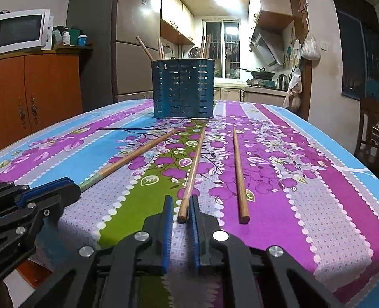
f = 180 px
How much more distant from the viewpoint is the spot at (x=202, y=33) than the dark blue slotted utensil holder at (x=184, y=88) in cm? 272.2
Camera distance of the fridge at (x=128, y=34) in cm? 92.5
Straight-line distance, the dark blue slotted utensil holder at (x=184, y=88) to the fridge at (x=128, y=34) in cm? 91.6
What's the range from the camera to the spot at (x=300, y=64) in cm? 122.1
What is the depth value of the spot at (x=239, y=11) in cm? 249.7
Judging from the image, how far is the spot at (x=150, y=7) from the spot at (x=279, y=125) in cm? 136.5
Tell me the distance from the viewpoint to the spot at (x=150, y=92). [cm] 129.9
